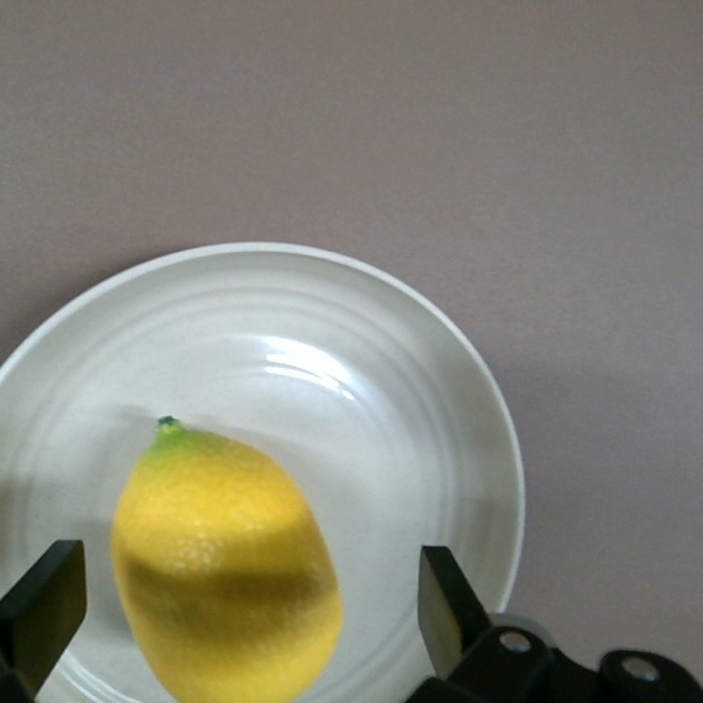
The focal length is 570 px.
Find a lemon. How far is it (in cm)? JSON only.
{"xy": [224, 577], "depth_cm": 14.2}
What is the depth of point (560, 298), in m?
0.23
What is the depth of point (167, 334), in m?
0.19
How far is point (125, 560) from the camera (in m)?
0.15
